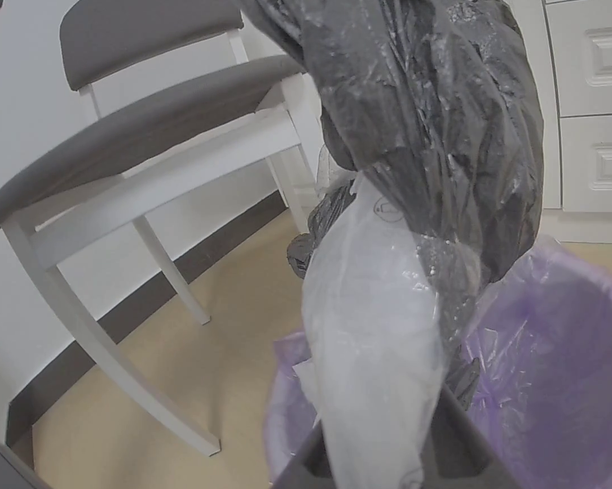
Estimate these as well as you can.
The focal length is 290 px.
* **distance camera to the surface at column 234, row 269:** 94.7 centimetres
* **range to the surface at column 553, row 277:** 16.0 centimetres
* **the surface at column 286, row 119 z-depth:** 29.2 centimetres
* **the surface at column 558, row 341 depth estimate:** 15.4 centimetres
